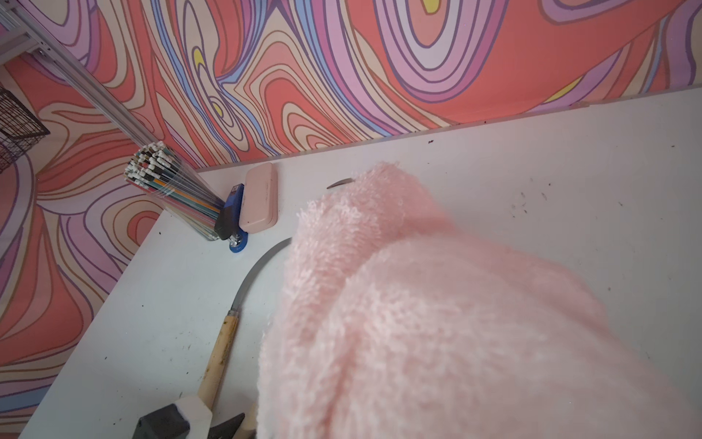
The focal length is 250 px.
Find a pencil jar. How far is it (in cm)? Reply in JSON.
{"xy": [157, 169], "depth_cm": 39.8}
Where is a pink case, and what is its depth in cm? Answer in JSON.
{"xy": [257, 218], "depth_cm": 47.3}
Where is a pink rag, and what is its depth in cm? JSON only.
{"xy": [432, 334], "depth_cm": 4.7}
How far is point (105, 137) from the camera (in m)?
0.614
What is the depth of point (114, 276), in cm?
62.1
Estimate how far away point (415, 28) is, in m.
0.391
